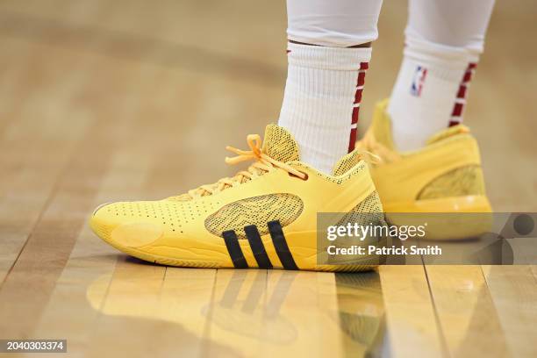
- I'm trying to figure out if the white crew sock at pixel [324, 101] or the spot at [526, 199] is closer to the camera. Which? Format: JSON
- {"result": "white crew sock at pixel [324, 101]"}
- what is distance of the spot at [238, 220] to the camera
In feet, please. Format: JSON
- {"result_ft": 4.9}
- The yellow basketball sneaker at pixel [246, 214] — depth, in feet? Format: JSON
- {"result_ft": 4.9}
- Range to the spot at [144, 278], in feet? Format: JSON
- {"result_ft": 4.8}
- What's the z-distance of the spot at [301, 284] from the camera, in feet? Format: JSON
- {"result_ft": 4.8}
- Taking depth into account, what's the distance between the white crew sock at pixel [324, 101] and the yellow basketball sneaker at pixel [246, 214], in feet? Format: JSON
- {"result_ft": 0.5}
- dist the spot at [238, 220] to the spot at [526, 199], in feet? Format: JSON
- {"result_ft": 1.7}
